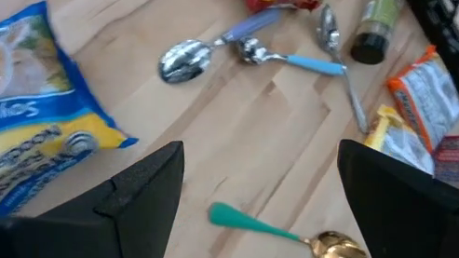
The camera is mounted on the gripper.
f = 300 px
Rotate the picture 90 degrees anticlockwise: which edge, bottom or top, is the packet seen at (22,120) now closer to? bottom
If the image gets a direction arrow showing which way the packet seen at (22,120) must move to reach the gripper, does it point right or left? right
